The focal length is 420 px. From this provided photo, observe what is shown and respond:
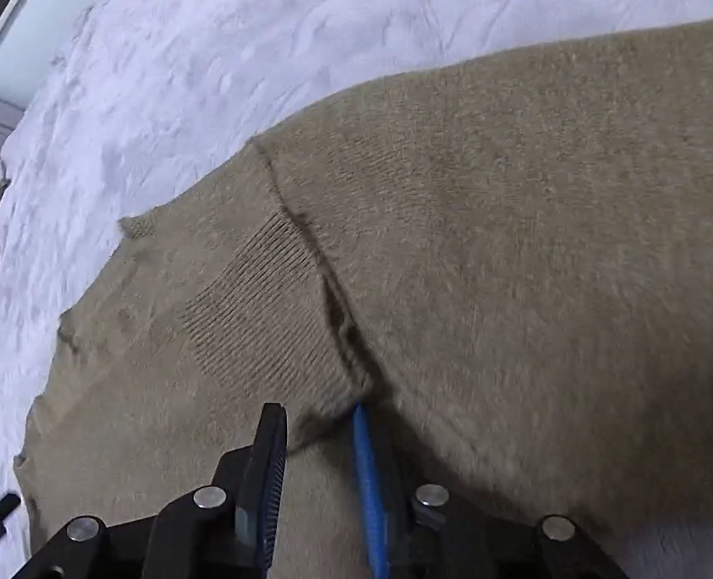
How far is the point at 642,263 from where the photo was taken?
0.293ft

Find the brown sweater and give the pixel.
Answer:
[567, 227]

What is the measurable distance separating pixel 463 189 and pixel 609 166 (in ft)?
0.151

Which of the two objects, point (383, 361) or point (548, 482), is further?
point (383, 361)

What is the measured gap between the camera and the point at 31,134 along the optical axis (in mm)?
741

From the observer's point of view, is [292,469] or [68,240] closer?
[292,469]

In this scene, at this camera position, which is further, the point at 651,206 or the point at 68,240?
the point at 68,240

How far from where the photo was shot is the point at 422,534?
0.073 m

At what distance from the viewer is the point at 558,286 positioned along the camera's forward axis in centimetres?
10.2

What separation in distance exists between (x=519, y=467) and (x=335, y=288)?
0.271ft

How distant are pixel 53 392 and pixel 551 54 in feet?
1.306

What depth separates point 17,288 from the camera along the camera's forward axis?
1.405 ft

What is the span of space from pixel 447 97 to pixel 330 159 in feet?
0.167

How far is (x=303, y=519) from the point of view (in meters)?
0.126

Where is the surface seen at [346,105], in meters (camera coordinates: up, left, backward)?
(0.074, 0.003, -0.158)

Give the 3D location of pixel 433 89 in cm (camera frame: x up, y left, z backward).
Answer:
(7.2, -2.9, -13.8)

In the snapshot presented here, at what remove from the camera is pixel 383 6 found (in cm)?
16.5

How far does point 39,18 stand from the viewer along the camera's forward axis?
1115 mm
